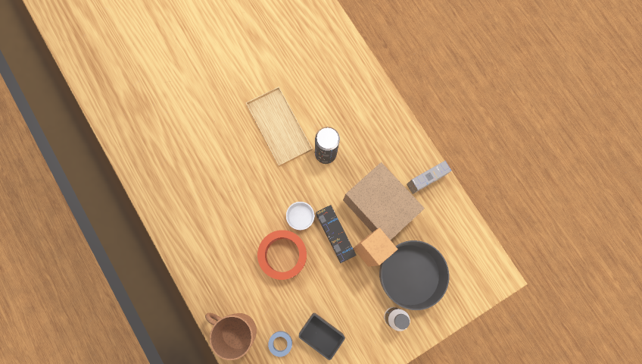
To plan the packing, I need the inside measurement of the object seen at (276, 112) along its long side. 17.3 centimetres
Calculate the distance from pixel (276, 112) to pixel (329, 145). 21.7 centimetres
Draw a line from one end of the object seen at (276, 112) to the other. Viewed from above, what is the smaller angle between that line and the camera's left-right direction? 62 degrees
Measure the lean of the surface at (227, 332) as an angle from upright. 90 degrees
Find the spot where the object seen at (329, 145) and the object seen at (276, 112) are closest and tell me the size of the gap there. 0.7 centimetres
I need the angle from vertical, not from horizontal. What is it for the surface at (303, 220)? 90 degrees
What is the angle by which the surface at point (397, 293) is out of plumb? 90 degrees
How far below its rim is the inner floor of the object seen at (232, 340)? 10.2 centimetres
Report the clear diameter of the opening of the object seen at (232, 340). 8.1 centimetres
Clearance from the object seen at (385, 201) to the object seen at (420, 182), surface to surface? 2.7 centimetres
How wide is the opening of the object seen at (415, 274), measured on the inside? 14.4 centimetres
